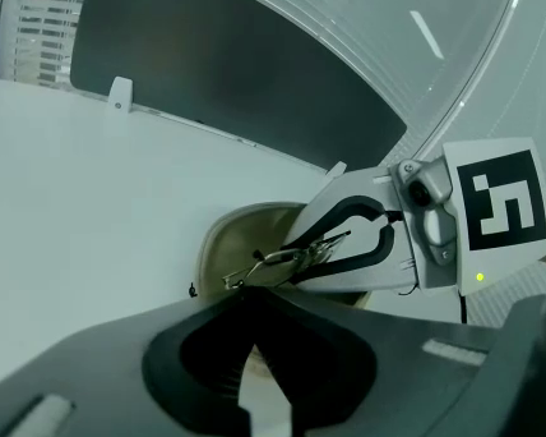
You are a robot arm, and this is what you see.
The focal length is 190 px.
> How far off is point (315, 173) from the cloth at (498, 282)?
I can't spot any cloth.
